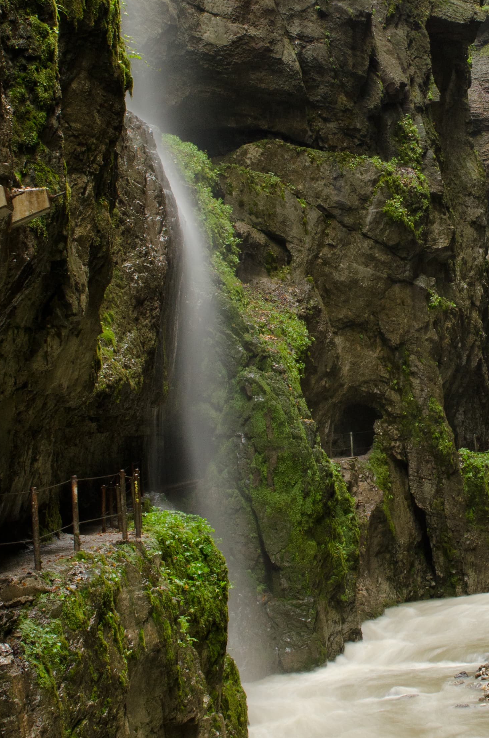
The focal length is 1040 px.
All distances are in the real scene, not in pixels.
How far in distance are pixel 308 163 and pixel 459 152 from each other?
779cm

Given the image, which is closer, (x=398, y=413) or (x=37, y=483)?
(x=37, y=483)

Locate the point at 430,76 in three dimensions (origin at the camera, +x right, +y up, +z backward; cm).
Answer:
(455, 718, -2460)

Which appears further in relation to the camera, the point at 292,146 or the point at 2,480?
the point at 292,146

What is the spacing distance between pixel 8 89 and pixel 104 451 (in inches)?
248

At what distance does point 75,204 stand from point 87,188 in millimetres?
342

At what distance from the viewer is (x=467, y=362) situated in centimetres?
2526

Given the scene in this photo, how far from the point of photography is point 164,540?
1055cm

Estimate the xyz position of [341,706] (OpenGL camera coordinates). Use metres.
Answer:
(1.34, -4.50, -14.55)

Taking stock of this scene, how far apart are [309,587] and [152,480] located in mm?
3294

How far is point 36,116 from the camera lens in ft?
24.9

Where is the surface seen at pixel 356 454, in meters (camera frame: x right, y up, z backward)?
(2.26, -1.70, -20.99)

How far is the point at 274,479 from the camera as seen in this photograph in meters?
16.6

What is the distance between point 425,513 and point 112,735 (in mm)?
14023

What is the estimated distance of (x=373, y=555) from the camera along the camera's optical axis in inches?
789

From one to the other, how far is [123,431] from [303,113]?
10319 mm

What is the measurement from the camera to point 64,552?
935 cm

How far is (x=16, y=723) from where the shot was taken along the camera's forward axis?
21.6 feet

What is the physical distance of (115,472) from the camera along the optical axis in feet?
42.9

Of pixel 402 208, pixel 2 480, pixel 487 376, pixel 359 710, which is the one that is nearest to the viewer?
pixel 2 480

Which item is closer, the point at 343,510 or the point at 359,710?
the point at 359,710

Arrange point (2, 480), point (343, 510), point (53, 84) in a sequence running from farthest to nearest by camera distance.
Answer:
point (343, 510)
point (2, 480)
point (53, 84)

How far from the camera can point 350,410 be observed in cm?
2141
